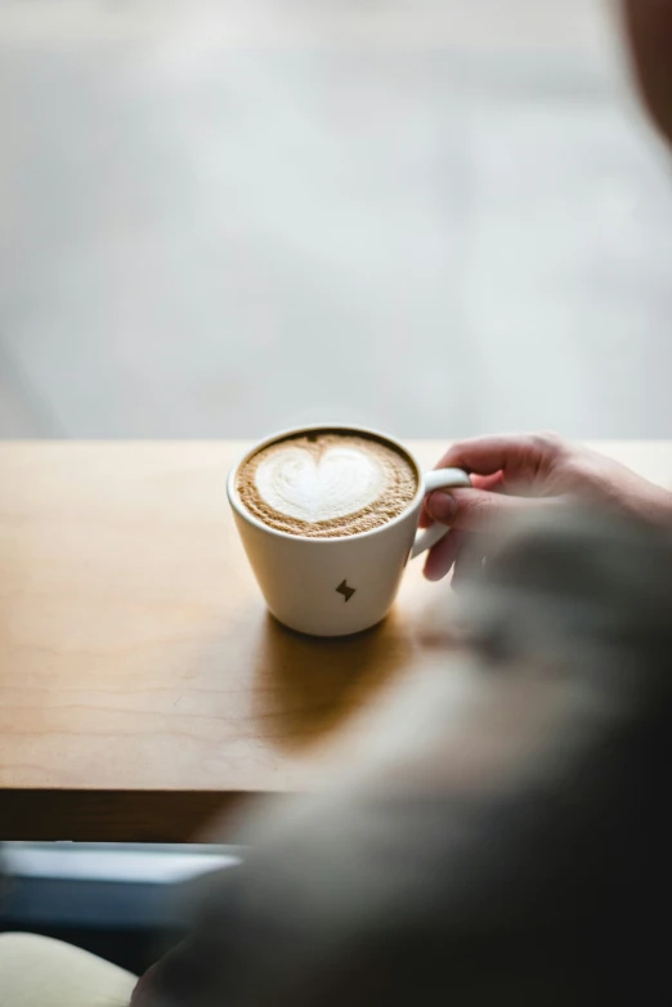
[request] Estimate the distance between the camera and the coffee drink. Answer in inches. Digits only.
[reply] 24.8
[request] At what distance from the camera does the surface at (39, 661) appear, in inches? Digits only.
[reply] 24.6
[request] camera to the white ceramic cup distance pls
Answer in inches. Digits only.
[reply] 23.2
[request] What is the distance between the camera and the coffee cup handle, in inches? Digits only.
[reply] 24.6
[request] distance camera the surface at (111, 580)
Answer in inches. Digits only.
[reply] 26.4
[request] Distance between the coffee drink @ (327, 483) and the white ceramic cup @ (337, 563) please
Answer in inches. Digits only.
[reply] 2.1
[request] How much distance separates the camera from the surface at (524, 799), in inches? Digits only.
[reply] 17.1
